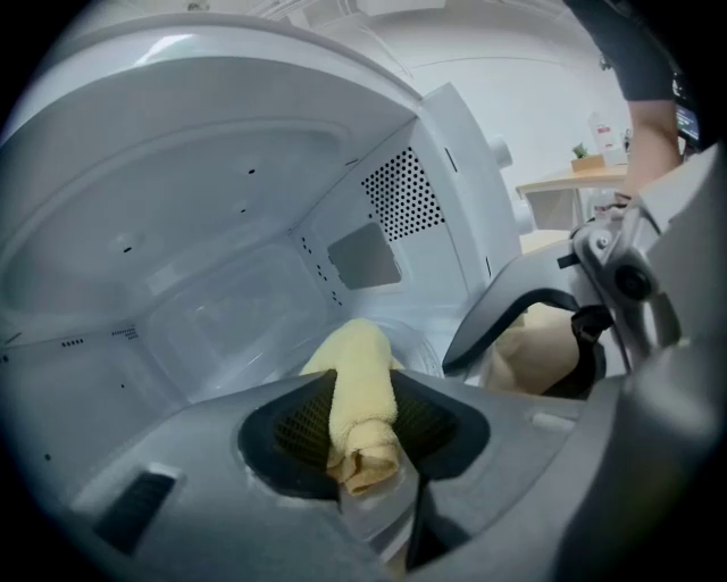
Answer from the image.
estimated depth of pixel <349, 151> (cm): 11
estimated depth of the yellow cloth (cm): 8
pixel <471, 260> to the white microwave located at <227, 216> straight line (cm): 23
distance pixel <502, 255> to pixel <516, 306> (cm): 9
